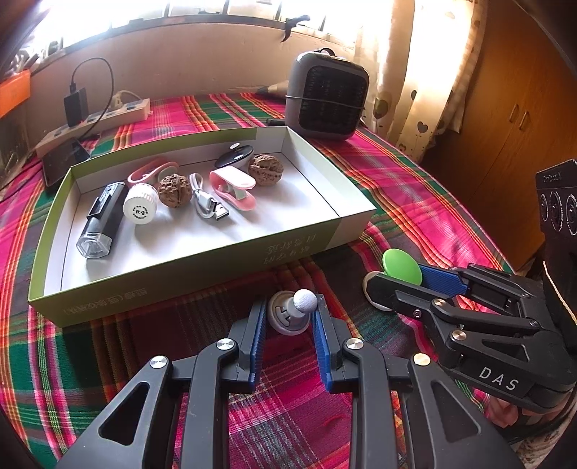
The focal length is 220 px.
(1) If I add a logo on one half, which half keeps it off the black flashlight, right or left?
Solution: right
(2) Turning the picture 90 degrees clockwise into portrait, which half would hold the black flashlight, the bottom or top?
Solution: top
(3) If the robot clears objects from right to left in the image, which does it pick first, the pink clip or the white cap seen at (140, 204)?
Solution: the pink clip
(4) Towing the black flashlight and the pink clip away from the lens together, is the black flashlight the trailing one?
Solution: yes
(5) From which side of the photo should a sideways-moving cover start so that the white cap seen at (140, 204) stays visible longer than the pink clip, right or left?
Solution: right
